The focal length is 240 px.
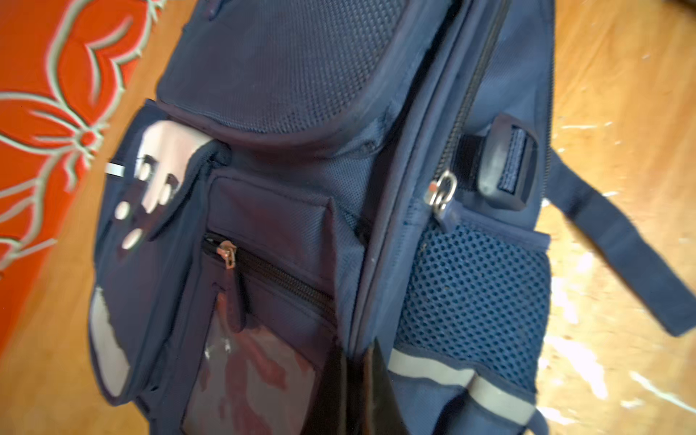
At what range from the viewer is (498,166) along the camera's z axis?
96 millimetres

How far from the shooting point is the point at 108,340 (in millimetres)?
183

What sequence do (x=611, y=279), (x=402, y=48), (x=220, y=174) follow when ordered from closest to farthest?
(x=402, y=48)
(x=220, y=174)
(x=611, y=279)

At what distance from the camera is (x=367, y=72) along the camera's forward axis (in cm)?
7.6

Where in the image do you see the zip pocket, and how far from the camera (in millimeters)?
(272, 272), 119 millimeters

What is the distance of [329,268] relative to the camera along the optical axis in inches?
3.85

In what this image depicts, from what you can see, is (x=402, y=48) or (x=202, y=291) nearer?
(x=402, y=48)

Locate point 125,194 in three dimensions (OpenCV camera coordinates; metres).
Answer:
(-0.209, -0.012, 0.222)

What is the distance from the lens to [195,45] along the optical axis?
0.643ft

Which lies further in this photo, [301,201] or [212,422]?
[212,422]

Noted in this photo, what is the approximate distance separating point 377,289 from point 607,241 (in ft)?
0.64

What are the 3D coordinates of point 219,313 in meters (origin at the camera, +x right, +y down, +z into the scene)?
(-0.076, 0.055, 0.138)

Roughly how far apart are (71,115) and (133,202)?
28.9 cm

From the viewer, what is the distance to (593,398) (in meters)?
0.17

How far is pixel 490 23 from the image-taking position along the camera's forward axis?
0.254 ft

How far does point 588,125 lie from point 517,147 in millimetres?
149

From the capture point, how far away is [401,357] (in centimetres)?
10.3

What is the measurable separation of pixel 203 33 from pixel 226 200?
0.15 meters

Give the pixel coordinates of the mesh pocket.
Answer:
(471, 293)
